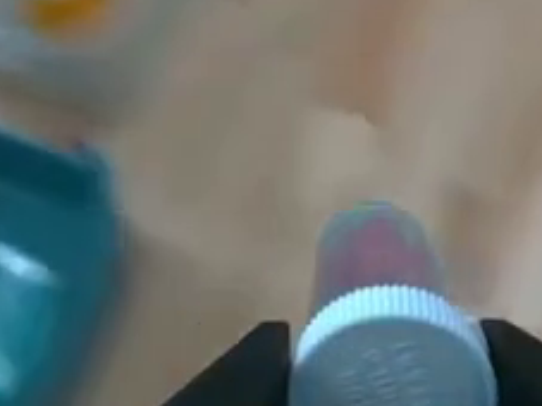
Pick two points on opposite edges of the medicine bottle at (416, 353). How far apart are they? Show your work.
Real size: about 2.3 cm
Opposite edges: (294, 353), (488, 353)
Size in the image = 488 - 294 = 194 px
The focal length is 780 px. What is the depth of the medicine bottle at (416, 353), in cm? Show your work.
Distance from the camera = focal length * real size / size in the image = 780 * 2.3 / 194 = 9.2 cm
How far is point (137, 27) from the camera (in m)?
0.376
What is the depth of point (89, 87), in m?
0.374
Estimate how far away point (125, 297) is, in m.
0.365
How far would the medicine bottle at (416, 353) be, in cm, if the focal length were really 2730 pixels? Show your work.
Distance from the camera = focal length * real size / size in the image = 2730 * 2.3 / 194 = 32.4 cm
